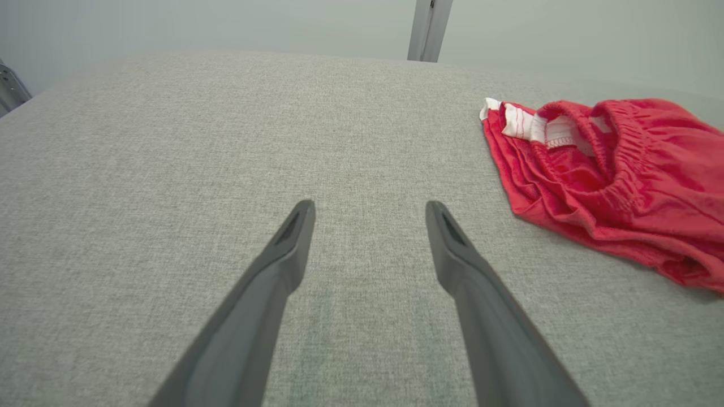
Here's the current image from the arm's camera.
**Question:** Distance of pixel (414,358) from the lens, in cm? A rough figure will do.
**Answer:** 13 cm

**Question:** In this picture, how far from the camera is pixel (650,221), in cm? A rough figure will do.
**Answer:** 15 cm

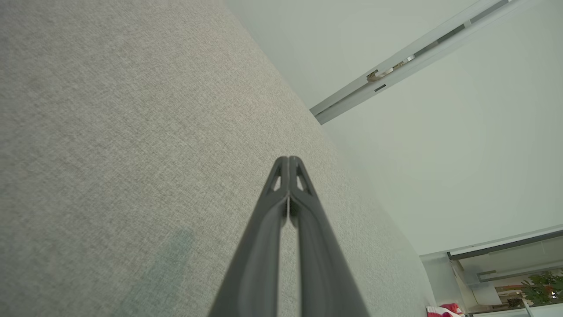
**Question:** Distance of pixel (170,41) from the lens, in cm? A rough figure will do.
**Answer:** 21 cm

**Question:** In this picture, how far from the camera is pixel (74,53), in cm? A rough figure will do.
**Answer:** 14 cm

